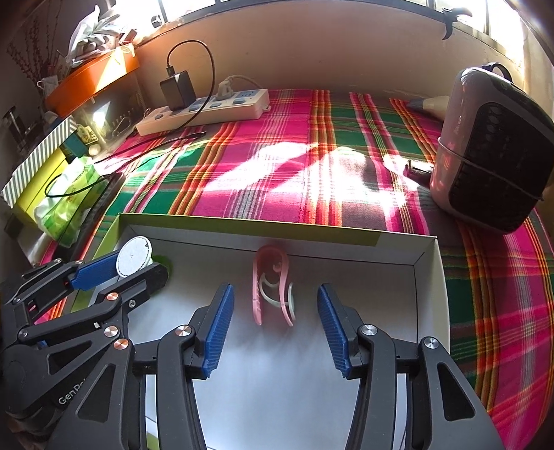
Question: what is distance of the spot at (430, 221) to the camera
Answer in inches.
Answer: 6.0 inches

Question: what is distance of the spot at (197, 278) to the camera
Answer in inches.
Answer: 5.7 inches

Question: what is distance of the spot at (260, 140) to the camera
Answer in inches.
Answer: 9.8 inches

